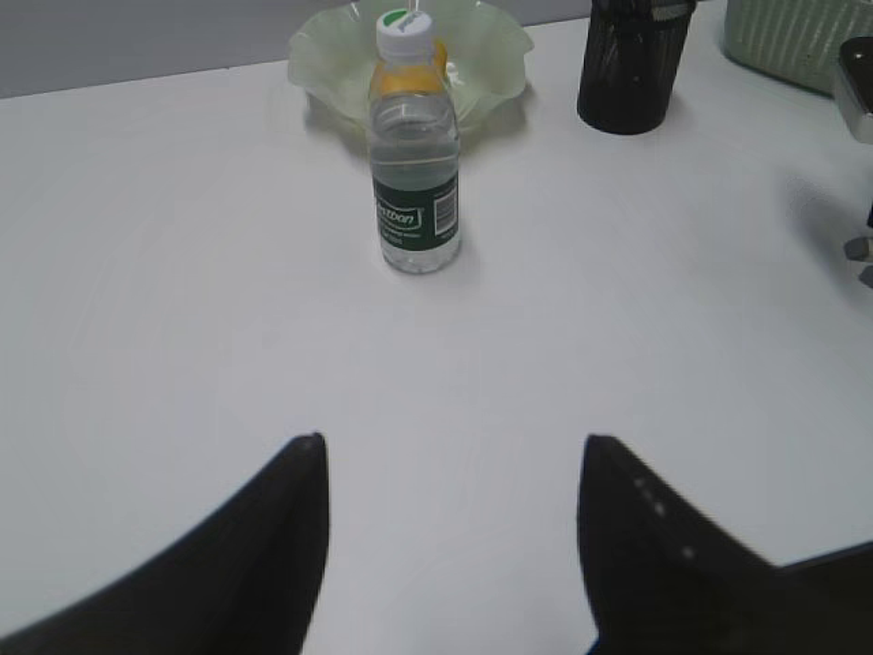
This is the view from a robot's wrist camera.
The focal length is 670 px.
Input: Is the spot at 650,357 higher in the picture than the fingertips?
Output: yes
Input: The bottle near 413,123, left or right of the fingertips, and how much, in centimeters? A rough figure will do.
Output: 2 cm to the left
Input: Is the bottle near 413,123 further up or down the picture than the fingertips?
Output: up
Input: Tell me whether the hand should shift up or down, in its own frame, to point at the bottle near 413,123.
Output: up
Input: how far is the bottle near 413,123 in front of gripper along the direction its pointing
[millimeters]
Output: approximately 305 mm
